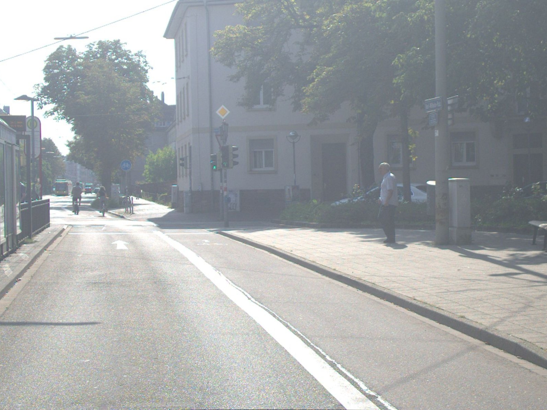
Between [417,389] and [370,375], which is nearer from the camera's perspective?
[417,389]

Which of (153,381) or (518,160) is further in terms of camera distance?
(518,160)

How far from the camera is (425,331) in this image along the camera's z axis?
1218 centimetres

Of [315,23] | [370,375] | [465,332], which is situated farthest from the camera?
[315,23]

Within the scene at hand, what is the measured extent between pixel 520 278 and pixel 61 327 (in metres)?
6.88

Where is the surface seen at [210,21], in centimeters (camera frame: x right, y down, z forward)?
(-305, -889, 5687)

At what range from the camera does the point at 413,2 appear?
32100mm

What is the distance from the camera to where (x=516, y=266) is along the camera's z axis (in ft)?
59.2

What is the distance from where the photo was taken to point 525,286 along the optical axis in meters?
15.1

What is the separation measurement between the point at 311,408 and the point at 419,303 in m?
6.15

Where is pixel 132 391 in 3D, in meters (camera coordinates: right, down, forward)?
(-1.05, 1.38, 8.70)

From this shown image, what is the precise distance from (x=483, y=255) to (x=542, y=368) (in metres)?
11.0

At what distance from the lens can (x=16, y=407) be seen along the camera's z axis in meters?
8.09

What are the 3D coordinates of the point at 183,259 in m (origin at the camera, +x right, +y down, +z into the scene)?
(-1.76, 1.06, 23.00)

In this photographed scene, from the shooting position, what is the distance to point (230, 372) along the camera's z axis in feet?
31.4

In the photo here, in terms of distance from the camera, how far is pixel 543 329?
11528 mm

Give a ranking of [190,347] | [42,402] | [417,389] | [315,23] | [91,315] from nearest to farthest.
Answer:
[42,402] → [417,389] → [190,347] → [91,315] → [315,23]

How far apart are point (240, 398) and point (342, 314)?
530cm

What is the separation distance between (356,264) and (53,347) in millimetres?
9940

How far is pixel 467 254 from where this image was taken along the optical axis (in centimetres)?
2098

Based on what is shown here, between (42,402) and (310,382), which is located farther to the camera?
(310,382)

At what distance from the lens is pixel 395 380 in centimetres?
932

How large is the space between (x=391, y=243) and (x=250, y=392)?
1649cm
